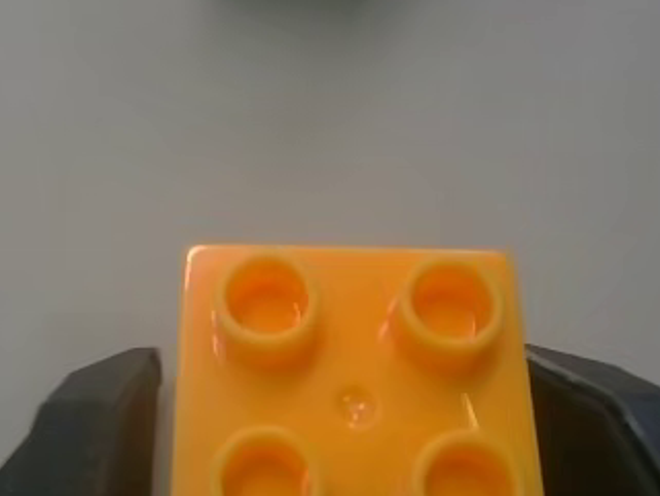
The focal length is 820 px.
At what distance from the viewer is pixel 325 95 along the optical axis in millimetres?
136

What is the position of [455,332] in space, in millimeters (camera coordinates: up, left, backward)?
(-9, -12, -82)

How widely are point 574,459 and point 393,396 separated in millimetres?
21

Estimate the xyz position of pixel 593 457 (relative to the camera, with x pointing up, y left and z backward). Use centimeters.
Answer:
(-2.1, -2.6, -8.2)

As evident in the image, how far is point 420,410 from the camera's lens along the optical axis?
0.078 metres

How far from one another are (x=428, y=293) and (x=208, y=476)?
2.9 centimetres

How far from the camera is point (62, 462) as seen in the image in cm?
7.2

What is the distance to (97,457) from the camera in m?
0.072

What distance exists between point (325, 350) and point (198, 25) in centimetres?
8.1

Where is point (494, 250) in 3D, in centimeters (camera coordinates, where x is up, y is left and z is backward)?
(-0.1, -2.4, -12.3)

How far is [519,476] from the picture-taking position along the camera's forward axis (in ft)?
0.239

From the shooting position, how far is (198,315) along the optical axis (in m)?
0.084

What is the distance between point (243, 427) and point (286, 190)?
0.178 feet

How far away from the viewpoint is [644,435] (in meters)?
0.078

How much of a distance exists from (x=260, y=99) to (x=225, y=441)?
2.83 inches

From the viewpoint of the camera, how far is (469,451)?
0.074 metres

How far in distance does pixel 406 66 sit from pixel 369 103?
0.033 feet

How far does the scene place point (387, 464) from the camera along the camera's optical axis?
0.077m
